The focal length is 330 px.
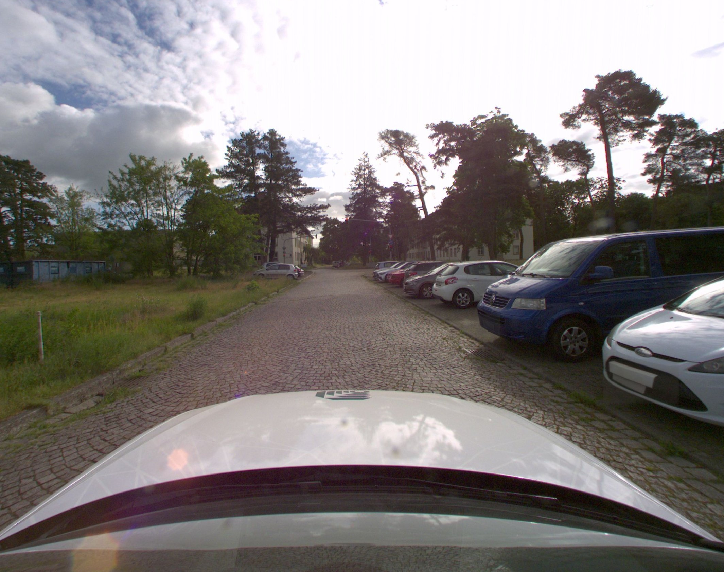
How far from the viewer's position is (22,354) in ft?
15.7

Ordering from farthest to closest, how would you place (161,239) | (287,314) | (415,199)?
(415,199), (161,239), (287,314)

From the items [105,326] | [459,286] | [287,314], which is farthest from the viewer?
[459,286]

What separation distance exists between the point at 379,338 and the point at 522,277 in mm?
2781

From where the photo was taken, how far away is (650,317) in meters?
3.99

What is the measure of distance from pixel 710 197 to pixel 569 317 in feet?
184

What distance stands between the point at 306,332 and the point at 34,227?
63.4 m

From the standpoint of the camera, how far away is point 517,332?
549cm

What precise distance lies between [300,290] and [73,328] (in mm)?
12768

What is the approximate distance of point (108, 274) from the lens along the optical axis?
70.9ft

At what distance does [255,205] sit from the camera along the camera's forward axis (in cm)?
4151

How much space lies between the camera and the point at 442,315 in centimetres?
959

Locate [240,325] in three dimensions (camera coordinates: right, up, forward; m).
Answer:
(-3.12, -1.00, 8.27)

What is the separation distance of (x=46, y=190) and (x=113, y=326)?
67541 millimetres

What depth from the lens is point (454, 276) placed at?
10765 mm

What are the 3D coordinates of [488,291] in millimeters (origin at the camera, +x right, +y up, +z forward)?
(2311, -81, 6320)

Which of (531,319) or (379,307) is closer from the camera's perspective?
(531,319)

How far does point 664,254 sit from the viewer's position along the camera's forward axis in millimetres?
5351

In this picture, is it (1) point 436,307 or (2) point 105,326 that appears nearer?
(2) point 105,326

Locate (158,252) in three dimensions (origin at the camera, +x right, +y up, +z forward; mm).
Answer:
(-15366, 2470, 23582)

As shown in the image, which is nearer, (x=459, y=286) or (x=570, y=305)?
(x=570, y=305)

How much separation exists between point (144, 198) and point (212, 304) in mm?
19036

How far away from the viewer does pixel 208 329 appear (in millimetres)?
8116
